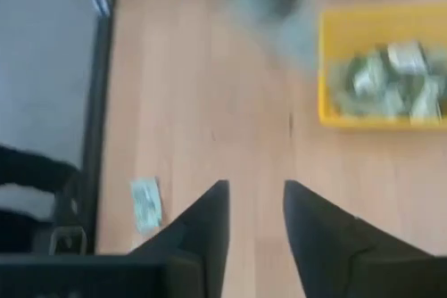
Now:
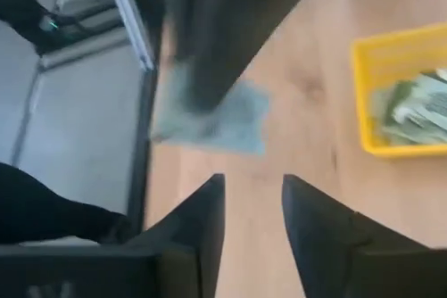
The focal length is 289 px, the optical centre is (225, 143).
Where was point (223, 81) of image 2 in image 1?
moved
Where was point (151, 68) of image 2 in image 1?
[107, 13]
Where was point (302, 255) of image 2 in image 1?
on the gripper
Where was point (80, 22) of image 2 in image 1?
out of view
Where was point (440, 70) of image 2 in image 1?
[391, 46]
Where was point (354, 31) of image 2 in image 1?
out of view
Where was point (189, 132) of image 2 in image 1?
moved
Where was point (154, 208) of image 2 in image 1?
[111, 161]
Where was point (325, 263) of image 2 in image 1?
on the gripper
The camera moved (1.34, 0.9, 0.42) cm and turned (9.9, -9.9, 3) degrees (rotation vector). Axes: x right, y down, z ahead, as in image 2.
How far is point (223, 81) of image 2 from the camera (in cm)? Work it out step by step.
Match in image 1: it moved, so can't triangulate
Depth ≈ 11.7 cm
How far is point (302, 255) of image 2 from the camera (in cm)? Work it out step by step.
Match in image 1: it moves with the camera, so can't triangulate
Depth ≈ 8.3 cm
